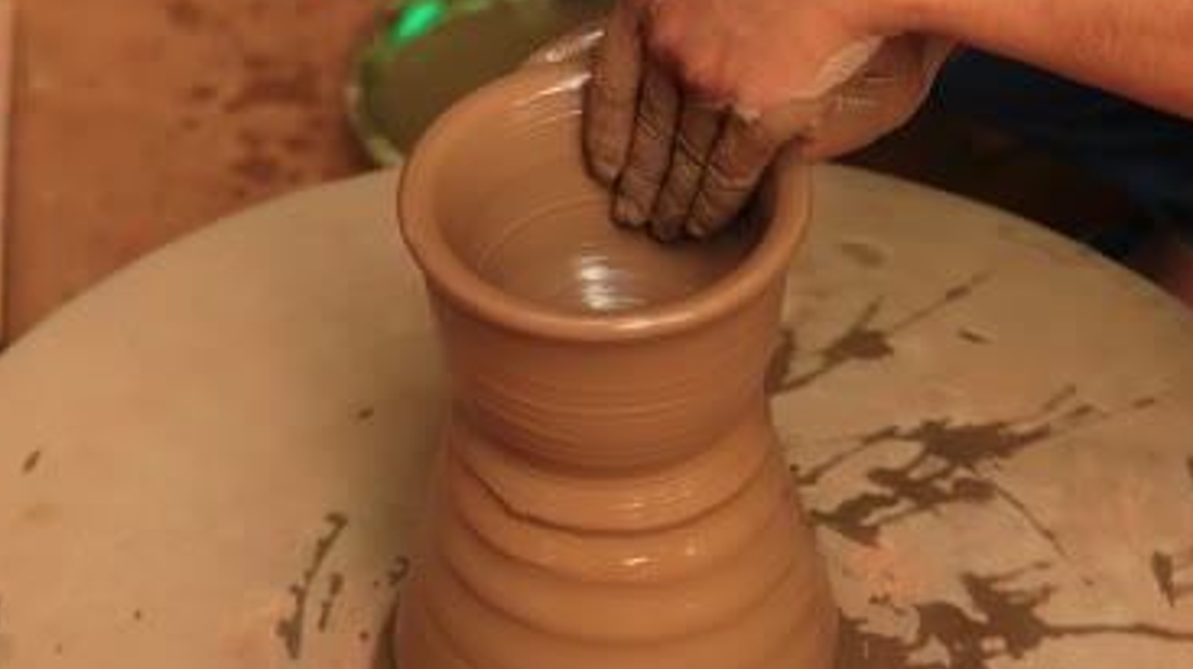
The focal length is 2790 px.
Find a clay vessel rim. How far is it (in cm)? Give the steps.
Position in the image: (557, 319)
Opposite edges: (401, 189), (785, 267)
Span in pixels = sqrt((785 - 401)^2 + (267 - 189)^2) = 392 px
True span: about 14.0 cm
Distance = focal length * true span / span in pixels = 2790 * 14.0 / 392 = 99.6 cm
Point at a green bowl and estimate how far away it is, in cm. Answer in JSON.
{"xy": [463, 37], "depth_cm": 187.6}
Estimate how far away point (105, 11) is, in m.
1.992
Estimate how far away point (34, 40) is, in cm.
196.4
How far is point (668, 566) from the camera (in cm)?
105.2
